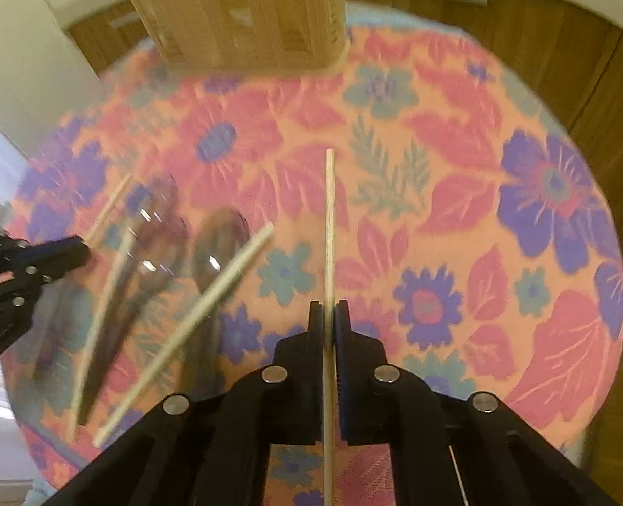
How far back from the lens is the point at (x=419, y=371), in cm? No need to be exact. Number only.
15
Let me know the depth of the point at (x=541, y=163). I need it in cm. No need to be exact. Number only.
18
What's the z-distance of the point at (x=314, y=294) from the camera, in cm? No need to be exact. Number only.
17
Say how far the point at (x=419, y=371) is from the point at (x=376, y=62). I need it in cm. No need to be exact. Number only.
25
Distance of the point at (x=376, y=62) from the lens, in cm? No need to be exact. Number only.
24
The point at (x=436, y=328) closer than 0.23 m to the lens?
yes
